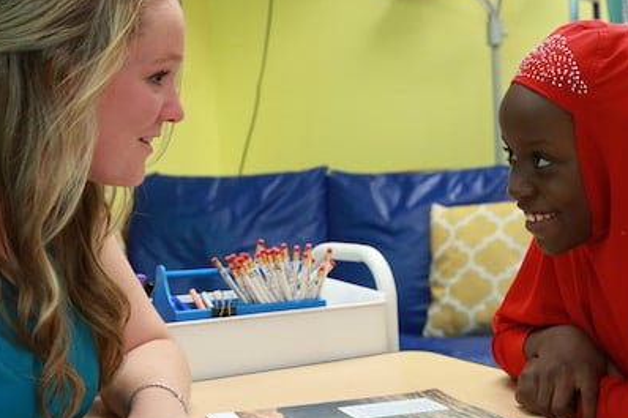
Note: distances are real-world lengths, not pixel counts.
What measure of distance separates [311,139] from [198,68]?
53cm

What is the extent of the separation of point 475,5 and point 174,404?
8.72ft

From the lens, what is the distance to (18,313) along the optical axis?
109 centimetres

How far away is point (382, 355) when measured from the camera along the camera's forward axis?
1.61 meters

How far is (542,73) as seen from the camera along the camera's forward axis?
115 cm

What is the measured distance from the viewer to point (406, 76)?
12.5 ft

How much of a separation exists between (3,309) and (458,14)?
2.83 metres

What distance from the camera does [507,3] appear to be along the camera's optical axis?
11.8ft

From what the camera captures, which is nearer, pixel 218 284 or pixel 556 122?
pixel 556 122

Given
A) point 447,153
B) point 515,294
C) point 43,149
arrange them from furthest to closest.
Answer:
point 447,153 → point 515,294 → point 43,149

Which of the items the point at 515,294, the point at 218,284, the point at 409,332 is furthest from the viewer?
the point at 409,332

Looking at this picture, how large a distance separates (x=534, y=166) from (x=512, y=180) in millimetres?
28

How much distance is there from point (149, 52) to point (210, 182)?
2.39 m

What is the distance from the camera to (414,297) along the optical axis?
3213 millimetres

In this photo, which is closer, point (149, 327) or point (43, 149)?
point (43, 149)

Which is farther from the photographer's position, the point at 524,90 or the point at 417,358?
the point at 417,358

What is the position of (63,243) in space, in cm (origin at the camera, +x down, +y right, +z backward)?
(4, -30, -126)

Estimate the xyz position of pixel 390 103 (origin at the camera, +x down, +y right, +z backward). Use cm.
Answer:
(-38, 28, -385)

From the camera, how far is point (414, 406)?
1275 mm

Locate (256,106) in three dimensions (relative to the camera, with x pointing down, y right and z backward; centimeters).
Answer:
(-40, -23, -412)

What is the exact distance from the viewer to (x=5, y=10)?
3.60ft

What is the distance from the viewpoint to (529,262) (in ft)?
4.49

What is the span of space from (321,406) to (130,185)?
14.2 inches
